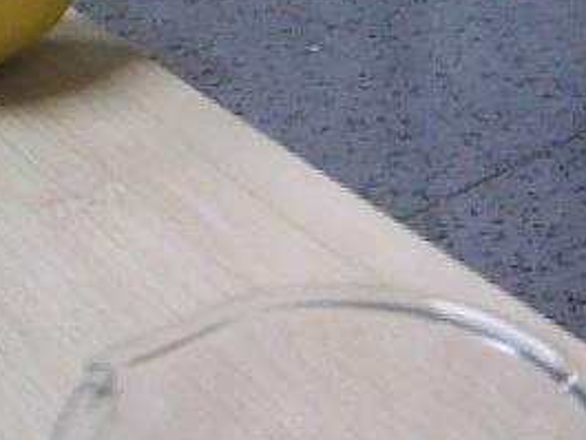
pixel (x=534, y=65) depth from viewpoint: 316 millimeters
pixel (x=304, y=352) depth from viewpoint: 107 millimeters
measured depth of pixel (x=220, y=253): 218 millimeters
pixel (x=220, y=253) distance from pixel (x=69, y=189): 45 millimeters
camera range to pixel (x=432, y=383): 105 millimeters
